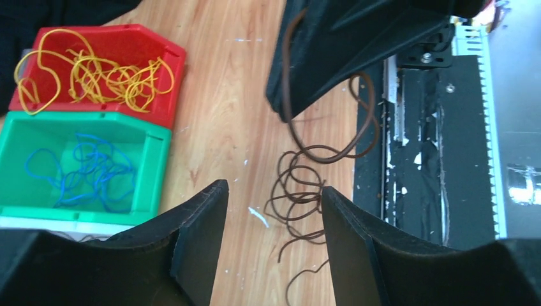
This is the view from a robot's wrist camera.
Fingertips to the red plastic bin near x=126, y=44, what's the distance? Answer in a sentence. The distance from the fingertips to the red plastic bin near x=126, y=44 is 0.336 metres.
